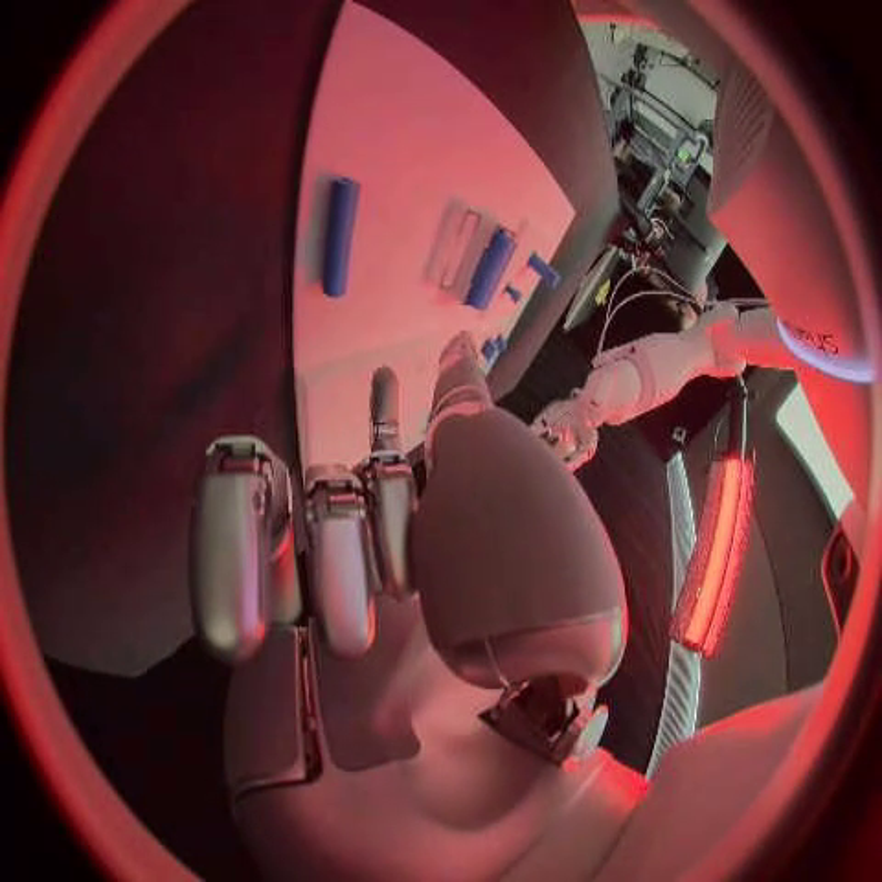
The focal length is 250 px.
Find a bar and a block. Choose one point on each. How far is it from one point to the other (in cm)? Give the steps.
Bar: at (339, 234), depth ≈ 9.8 cm
Block: at (486, 267), depth ≈ 19.0 cm
Gap across the image ≈ 9.8 cm
Depth gap = 19.0 - 9.8 = 9.2 cm
Distance = √(gap across the image² + depth gap²) = √(9.8² + 9.2²) = 13.4 cm
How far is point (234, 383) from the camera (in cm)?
11.8
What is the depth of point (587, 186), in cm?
25.6
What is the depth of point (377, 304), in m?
0.17
